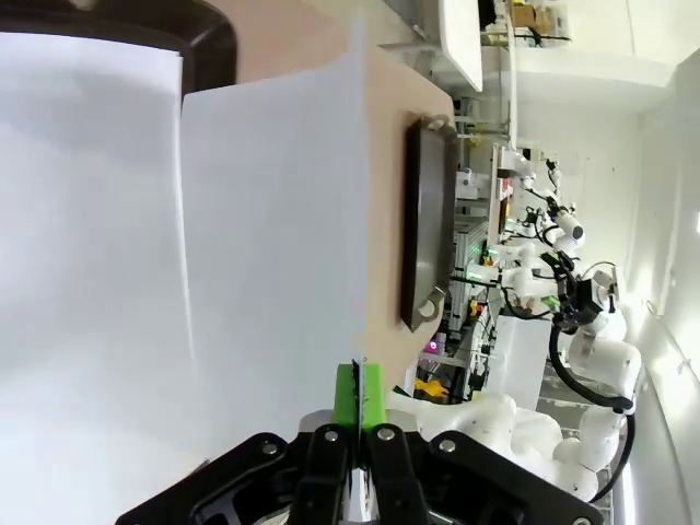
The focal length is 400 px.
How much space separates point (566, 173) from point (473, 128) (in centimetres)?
141.3

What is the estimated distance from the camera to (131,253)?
22.2 centimetres

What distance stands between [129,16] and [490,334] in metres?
2.808

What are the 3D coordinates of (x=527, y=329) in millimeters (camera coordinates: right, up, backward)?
(1233, -453, -2479)

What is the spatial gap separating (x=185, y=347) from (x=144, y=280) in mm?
65

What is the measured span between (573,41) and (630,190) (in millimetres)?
2095

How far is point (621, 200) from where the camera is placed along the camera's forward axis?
13.929 feet

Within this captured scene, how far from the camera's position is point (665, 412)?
8.326 feet

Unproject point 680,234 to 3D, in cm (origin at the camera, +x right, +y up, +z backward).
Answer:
(327.7, 28.4, -286.8)

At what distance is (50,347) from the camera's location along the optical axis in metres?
0.174

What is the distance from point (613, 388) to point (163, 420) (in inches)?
32.83

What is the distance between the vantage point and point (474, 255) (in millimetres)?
2443

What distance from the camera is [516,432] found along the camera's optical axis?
3.208 ft

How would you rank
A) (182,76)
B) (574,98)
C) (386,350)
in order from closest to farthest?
1. (182,76)
2. (386,350)
3. (574,98)

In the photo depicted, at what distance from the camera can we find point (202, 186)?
0.806 feet

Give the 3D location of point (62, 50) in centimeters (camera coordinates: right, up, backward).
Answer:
(-15.4, 11.5, -15.1)

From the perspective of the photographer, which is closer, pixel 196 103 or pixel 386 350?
pixel 196 103

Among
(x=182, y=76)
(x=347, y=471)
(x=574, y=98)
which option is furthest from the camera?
(x=574, y=98)

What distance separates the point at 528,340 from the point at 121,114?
2705 mm

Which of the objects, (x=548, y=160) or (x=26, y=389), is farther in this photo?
(x=548, y=160)

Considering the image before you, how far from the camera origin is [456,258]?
2.290m

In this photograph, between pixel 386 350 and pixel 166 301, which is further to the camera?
pixel 386 350

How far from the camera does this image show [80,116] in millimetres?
173
